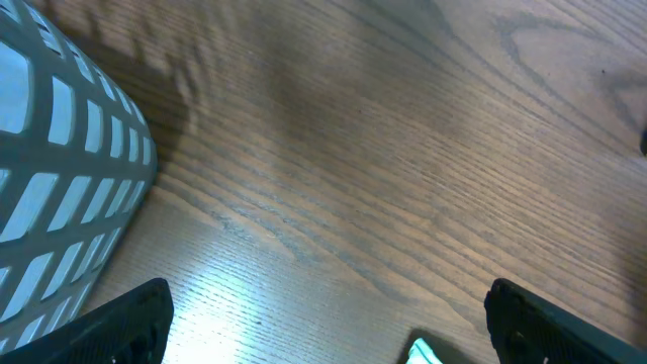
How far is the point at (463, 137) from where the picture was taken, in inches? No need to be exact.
11 in
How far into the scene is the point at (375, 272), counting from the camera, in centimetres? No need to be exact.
26 cm
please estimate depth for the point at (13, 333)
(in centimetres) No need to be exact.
13 cm
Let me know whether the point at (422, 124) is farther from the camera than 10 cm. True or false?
true
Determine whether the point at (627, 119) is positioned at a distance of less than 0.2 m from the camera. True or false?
false
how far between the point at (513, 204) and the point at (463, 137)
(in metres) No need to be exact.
0.07 m
